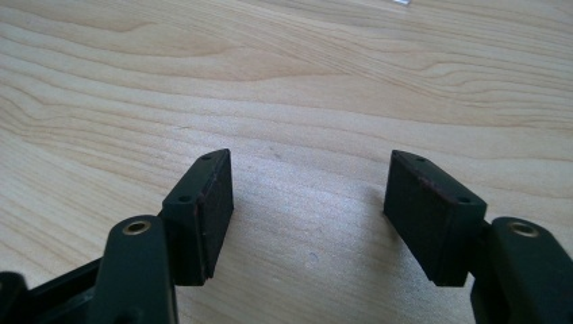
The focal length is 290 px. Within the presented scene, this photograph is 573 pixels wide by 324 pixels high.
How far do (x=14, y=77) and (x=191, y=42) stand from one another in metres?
0.083

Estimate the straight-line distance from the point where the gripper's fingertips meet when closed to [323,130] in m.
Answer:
0.025

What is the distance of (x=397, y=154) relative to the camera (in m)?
0.087

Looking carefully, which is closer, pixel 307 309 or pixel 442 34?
pixel 307 309

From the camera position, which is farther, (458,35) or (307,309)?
(458,35)

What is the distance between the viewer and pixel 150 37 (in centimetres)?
14.9

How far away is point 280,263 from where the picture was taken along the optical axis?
96 millimetres

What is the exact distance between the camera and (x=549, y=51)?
146 mm

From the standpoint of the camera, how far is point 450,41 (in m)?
0.149

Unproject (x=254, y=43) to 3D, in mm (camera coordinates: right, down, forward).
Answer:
(-15, -60, 147)

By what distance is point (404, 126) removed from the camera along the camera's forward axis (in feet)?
0.404

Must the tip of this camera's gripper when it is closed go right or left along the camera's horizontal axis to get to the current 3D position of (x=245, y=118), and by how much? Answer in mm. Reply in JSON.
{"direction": "left", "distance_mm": 26}

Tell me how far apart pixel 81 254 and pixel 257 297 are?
61 mm

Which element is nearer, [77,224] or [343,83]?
[77,224]

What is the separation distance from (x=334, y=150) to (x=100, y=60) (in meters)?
0.120

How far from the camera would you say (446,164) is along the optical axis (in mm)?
115

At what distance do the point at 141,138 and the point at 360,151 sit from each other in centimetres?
8.9

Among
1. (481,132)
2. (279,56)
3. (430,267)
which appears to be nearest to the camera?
(430,267)

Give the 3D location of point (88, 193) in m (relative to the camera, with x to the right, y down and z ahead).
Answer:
(-0.073, 0.011, 0.108)

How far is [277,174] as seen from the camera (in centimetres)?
11.2

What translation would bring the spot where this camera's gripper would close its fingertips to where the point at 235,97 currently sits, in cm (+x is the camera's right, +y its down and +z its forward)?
(-3.1, -3.7, 1.8)

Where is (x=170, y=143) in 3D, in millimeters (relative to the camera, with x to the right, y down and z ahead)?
(-46, -8, 118)

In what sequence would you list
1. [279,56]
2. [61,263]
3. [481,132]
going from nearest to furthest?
[61,263]
[481,132]
[279,56]

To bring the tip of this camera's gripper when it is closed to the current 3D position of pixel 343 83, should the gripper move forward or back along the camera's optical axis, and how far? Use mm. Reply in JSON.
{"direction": "forward", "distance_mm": 22}

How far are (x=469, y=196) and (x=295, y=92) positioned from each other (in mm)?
85

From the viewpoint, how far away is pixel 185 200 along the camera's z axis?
6.4 centimetres

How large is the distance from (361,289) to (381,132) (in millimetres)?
62
